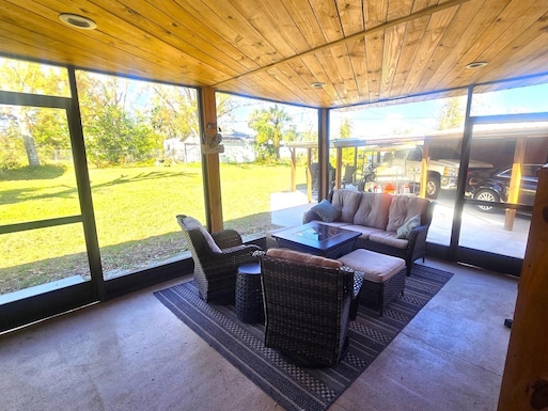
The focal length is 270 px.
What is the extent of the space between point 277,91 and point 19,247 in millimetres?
3404

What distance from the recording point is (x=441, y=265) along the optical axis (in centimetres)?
372

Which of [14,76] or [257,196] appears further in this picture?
[257,196]

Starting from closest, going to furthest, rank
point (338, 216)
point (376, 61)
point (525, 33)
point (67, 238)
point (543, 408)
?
point (543, 408), point (525, 33), point (376, 61), point (67, 238), point (338, 216)

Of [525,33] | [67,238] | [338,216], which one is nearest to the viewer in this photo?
[525,33]

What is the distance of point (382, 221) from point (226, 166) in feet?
8.53

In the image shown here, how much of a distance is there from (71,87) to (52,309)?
228 centimetres

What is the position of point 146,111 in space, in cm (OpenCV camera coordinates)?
(-156, -117, 346)

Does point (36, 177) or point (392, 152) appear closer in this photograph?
point (36, 177)

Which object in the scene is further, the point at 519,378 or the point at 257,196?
the point at 257,196

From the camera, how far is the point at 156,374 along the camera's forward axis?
209 centimetres

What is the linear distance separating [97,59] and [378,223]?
3.94 metres

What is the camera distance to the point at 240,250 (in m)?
2.91

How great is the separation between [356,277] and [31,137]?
3340 millimetres

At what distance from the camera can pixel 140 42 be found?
2174mm

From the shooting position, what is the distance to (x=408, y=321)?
98.2 inches

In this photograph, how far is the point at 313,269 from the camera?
5.86ft

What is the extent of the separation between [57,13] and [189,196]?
241cm

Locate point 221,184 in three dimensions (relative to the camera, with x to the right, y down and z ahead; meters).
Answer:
(-0.76, -0.32, 4.09)

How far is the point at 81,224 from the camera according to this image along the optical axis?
308 cm

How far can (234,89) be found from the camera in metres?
3.74

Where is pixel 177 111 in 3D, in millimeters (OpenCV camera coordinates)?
(-1255, -1250, 3675)

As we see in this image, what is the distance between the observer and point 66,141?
2.92 m
